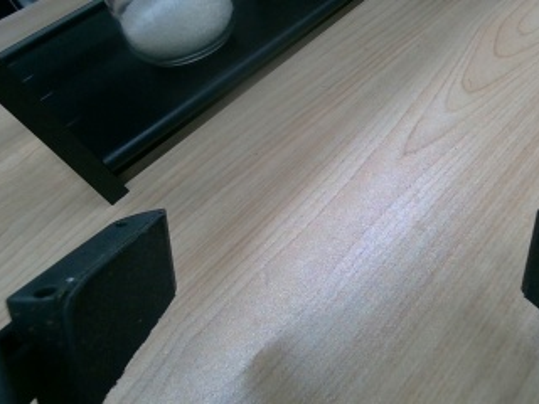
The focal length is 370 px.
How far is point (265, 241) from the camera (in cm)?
13.9
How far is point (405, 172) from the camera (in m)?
0.144
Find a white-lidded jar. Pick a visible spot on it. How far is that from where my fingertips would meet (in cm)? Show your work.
Where the fingertips would meet: at (341, 226), depth ~ 11.4 cm
White-lidded jar: at (177, 29), depth ~ 19.2 cm
Ahead = object depth - fingertip depth = 19.2 - 11.4 = 7.8 cm
Right of the fingertips ~ -7.9 cm
Down from the fingertips ~ -9.9 cm
Total distance = sqrt(ahead**2 + right**2 + down**2) = sqrt(7.8**2 + (-7.9)**2 + (-9.9)**2) = 14.9 cm
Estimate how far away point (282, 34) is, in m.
0.204
